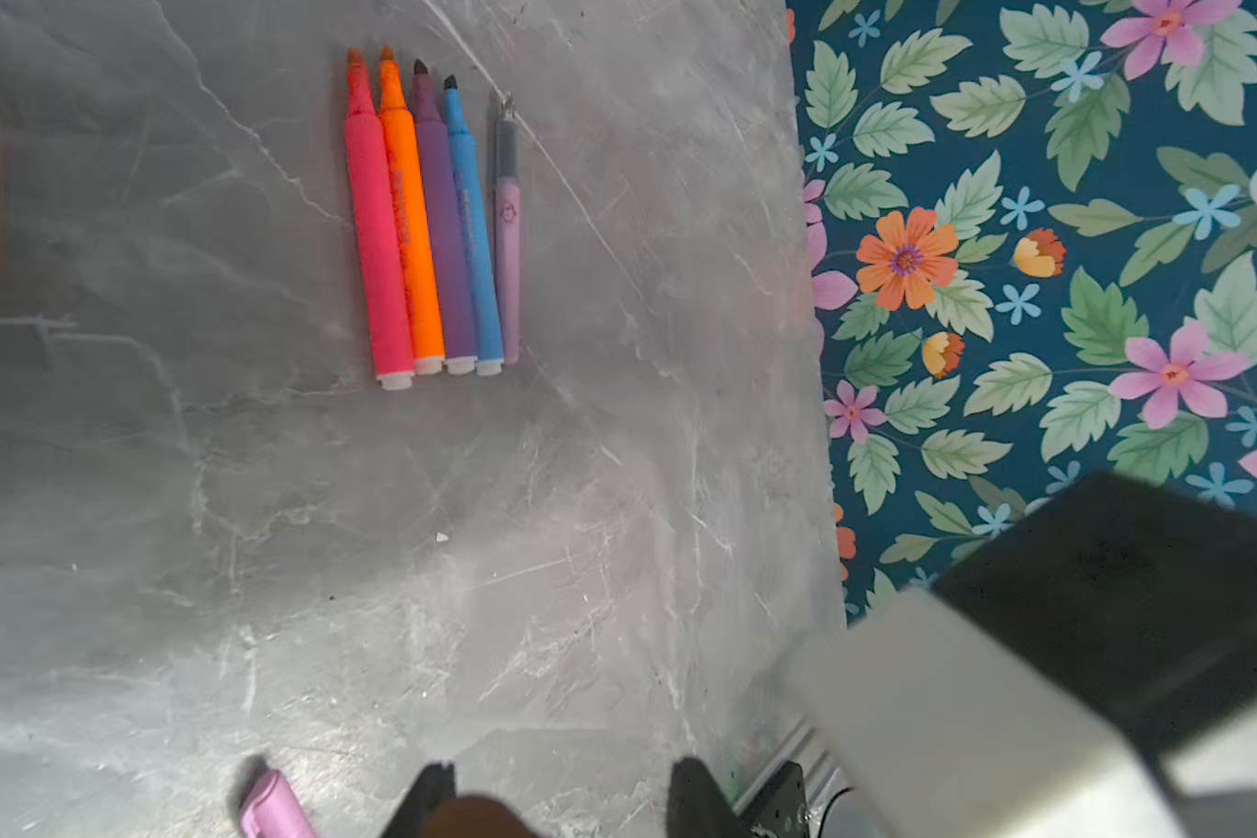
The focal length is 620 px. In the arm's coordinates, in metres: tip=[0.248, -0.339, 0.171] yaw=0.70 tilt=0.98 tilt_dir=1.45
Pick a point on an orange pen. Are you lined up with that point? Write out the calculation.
Orange pen: at (397, 120)
Going straight down, the gripper lands at: (197, 663)
Error right in the picture ≈ 0.052 m
Error up in the picture ≈ 0.193 m
Picture right, in the arm's axes = (cos(yaw), sin(yaw)) = (cos(0.70), sin(0.70)) = (0.765, 0.644)
Picture up, in the arm's axes = (-sin(yaw), cos(yaw)) = (-0.644, 0.765)
Move = error right * picture right + error up * picture up = 0.052 * (0.765, 0.644) + 0.193 * (-0.644, 0.765) = (-0.085, 0.181) m
New position = tip + move = (0.248, -0.339) + (-0.085, 0.181) = (0.163, -0.158) m
Length of the move = sqrt((-0.085)^2 + 0.181^2) = 0.200 m
Lined up (within 0.02 m)? 0.200 >= 0.02, so no
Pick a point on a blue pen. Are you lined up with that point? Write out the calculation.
Blue pen: at (489, 347)
Going straight down, the gripper lands at: (197, 663)
Error right in the picture ≈ 0.102 m
Error up in the picture ≈ 0.117 m
Picture right, in the arm's axes = (cos(yaw), sin(yaw)) = (cos(0.70), sin(0.70)) = (0.765, 0.644)
Picture up, in the arm's axes = (-sin(yaw), cos(yaw)) = (-0.644, 0.765)
Move = error right * picture right + error up * picture up = 0.102 * (0.765, 0.644) + 0.117 * (-0.644, 0.765) = (0.003, 0.155) m
New position = tip + move = (0.248, -0.339) + (0.003, 0.155) = (0.251, -0.184) m
Length of the move = sqrt(0.003^2 + 0.155^2) = 0.155 m
Lined up (within 0.02 m)? 0.155 >= 0.02, so no
